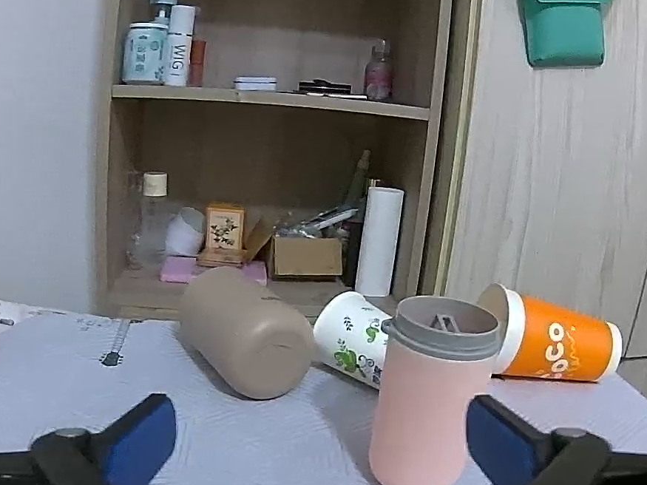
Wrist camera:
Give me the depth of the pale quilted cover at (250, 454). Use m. 0.345m, roughly.
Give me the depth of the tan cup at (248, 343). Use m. 0.382m, roughly.
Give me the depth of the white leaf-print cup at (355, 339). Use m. 0.430m, roughly.
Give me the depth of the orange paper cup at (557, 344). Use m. 0.452m, roughly.
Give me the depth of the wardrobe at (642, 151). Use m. 0.767m, roughly.
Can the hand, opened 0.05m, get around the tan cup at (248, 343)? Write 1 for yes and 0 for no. 0
